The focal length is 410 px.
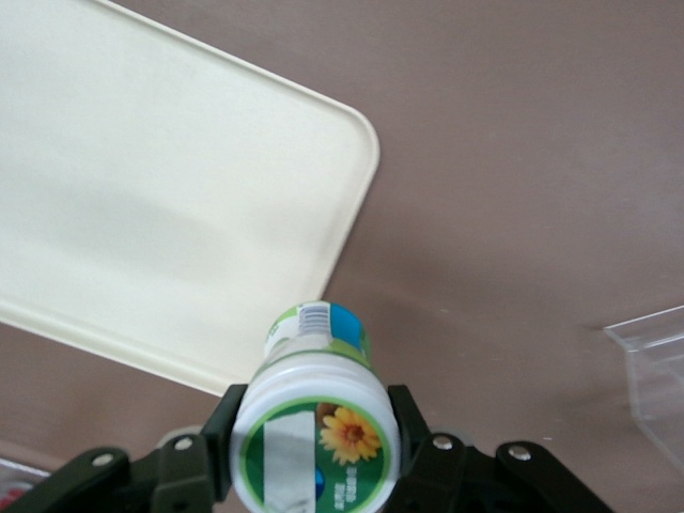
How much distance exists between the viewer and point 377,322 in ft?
1.167

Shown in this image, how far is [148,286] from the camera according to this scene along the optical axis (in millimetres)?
342

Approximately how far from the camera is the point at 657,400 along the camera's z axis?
1.241 ft

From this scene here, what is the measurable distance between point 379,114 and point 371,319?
16.6 cm

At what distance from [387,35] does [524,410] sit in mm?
345

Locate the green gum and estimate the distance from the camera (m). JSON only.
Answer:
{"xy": [313, 413], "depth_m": 0.122}

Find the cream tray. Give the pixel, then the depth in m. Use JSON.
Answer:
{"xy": [160, 214], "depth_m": 0.324}

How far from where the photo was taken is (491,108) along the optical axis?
0.304 m

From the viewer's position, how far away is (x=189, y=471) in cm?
9.3

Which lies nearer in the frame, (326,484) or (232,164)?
(326,484)

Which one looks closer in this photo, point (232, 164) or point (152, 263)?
point (232, 164)

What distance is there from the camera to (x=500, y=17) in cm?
28.7

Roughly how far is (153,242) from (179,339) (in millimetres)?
88

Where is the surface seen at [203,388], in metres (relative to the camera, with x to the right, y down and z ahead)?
(-0.128, 0.117, 0.366)

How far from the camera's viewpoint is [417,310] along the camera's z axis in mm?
353

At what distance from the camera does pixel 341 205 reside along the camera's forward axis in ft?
1.060

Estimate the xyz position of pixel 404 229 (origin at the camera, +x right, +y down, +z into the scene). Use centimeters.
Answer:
(4.6, -2.2, 33.1)

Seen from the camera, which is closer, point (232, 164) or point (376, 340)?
point (232, 164)

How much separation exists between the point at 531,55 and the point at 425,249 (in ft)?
0.529
